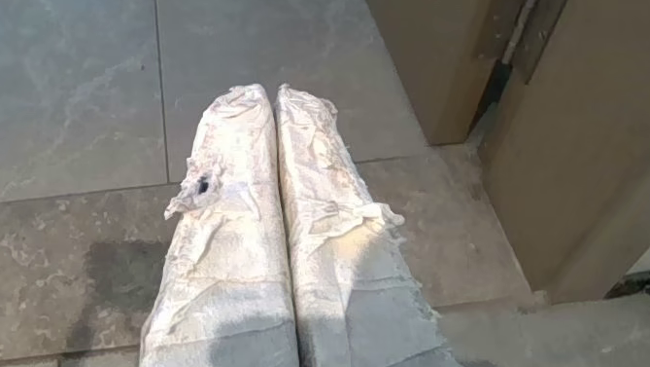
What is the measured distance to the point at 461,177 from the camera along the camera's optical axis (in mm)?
974

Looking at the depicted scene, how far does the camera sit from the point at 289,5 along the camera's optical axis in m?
1.185

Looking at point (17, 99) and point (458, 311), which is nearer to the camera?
point (458, 311)

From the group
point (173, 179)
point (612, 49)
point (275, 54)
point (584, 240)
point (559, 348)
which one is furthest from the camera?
point (275, 54)

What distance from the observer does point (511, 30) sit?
2.764 ft

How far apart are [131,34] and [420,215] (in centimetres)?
60.4

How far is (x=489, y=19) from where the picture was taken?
815 millimetres

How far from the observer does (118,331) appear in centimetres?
77.1

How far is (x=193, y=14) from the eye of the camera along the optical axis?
1.147 metres

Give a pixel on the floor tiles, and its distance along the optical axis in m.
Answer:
[18, 74], 1.011 m

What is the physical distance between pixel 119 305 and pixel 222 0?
645mm

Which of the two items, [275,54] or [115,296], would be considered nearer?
[115,296]

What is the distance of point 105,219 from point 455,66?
20.76 inches

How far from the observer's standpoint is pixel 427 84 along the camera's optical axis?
97.7 centimetres

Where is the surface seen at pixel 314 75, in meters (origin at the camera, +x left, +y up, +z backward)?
(0.023, 0.185, -1.076)

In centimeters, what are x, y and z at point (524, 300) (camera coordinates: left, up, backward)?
(-24.9, -14.8, -86.9)

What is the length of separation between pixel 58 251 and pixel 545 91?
25.79 inches

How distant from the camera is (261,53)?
43.29 inches
